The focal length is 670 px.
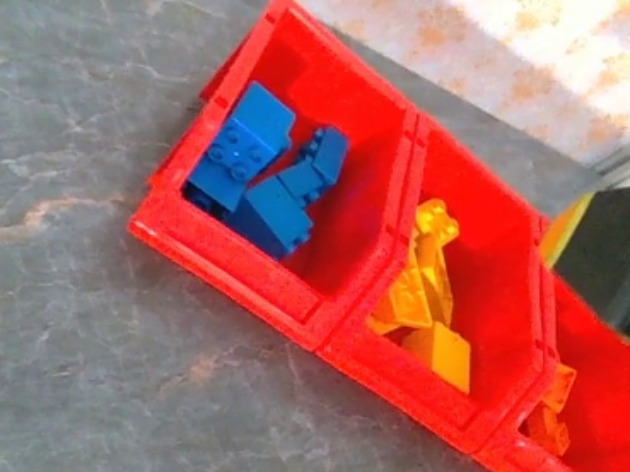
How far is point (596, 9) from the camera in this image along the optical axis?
0.670 metres

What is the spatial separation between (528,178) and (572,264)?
45.8 centimetres

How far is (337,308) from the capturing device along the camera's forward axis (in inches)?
13.99

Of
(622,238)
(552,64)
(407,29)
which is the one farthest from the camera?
(552,64)

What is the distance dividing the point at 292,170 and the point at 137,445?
189 millimetres

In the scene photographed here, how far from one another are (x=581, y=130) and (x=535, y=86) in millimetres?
113

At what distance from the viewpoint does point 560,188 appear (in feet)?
2.446

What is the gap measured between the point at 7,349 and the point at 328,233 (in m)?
0.203

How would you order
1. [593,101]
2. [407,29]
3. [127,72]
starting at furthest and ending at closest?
[593,101], [407,29], [127,72]

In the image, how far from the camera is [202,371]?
0.342 metres

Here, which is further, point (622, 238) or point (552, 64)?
point (552, 64)

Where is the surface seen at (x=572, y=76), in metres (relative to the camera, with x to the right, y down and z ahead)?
(0.273, -0.169, 0.741)

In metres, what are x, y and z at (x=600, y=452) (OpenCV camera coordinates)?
(0.195, 0.149, 0.465)

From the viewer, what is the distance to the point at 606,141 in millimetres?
841

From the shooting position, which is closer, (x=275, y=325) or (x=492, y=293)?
(x=275, y=325)

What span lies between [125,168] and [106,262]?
6.4 cm

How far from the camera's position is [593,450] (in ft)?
1.539

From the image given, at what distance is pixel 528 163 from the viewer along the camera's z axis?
723 mm

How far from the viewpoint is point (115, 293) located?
33.2 centimetres

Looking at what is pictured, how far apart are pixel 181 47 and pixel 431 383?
27.4 centimetres

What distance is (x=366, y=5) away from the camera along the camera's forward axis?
2.061ft

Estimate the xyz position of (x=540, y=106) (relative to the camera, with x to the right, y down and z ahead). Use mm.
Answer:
(251, -143, 774)

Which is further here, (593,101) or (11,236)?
(593,101)
